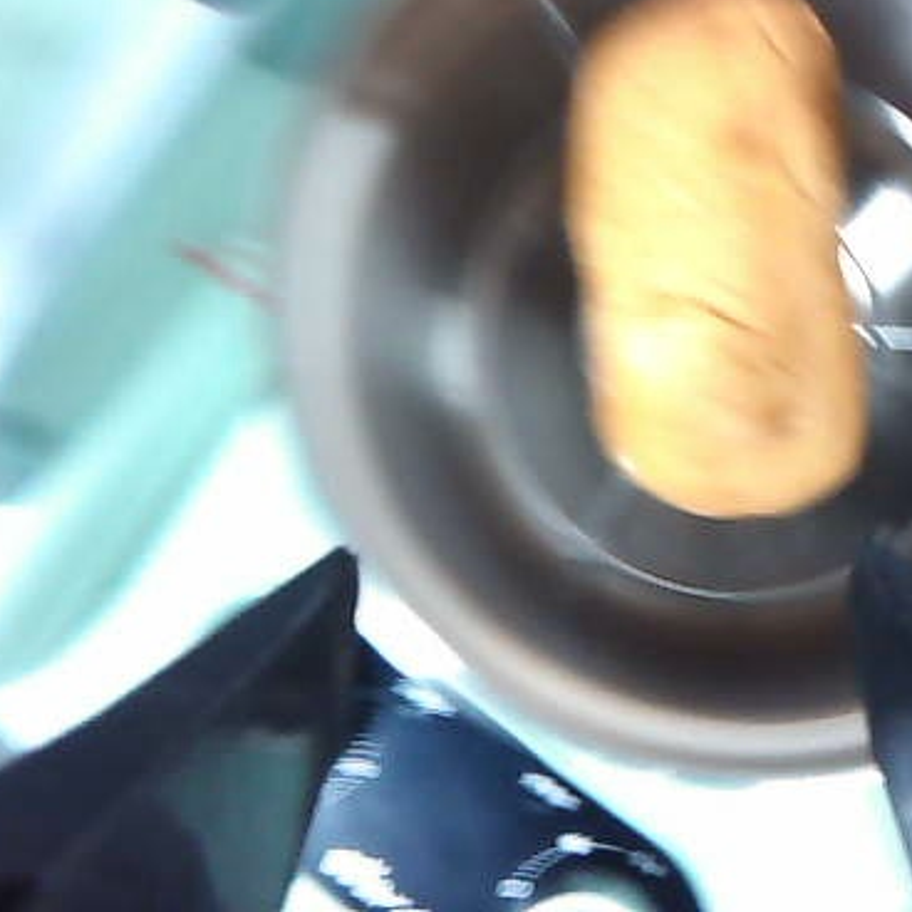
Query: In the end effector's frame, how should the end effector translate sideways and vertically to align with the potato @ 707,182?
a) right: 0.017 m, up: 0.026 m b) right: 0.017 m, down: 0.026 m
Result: a
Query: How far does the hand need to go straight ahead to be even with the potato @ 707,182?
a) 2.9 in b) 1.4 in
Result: a
